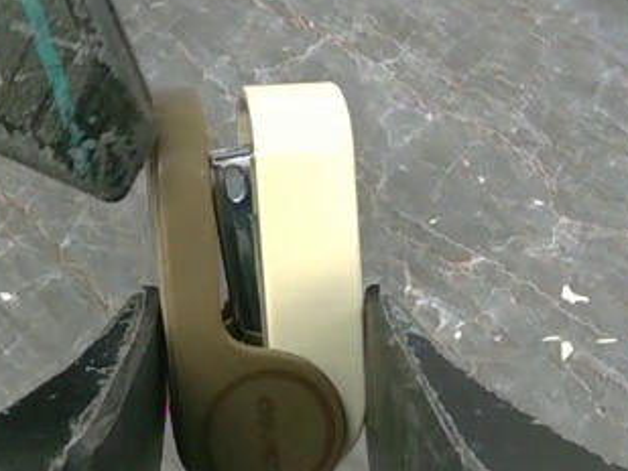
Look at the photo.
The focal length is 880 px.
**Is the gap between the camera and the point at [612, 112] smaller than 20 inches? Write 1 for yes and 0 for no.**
1

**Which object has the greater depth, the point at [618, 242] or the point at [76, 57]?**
The point at [618, 242]

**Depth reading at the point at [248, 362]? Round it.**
5 inches

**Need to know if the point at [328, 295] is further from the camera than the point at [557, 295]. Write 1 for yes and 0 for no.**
0

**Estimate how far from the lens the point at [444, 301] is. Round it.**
14 inches

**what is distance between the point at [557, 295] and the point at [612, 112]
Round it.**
4 inches

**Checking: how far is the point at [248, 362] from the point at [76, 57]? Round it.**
2 inches

